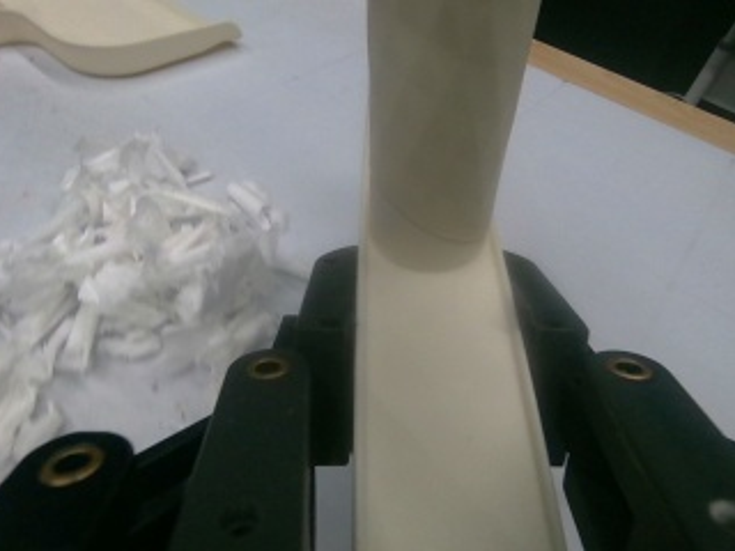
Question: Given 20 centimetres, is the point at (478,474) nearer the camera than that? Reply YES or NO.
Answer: YES

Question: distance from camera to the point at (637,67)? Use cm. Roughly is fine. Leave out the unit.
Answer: 151

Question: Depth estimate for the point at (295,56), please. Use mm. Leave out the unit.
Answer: 332

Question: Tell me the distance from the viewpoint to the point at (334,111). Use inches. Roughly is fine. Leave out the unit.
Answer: 11

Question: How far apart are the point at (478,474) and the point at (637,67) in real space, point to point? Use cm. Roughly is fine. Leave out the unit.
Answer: 179

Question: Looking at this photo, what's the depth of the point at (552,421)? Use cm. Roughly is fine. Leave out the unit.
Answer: 8

